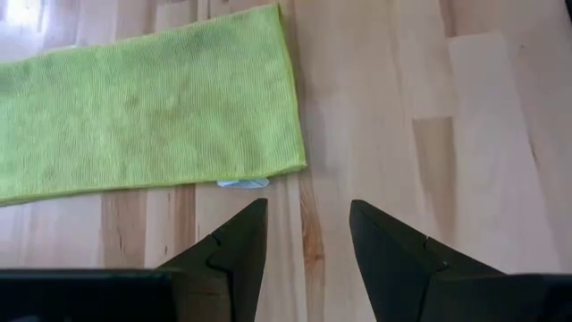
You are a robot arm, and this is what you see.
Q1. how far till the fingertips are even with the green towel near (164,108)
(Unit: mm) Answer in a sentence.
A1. The approach-axis offset between the TCP and the green towel near (164,108) is 154mm.

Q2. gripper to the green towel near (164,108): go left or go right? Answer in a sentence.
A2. Measured against the claw, the green towel near (164,108) lies left.

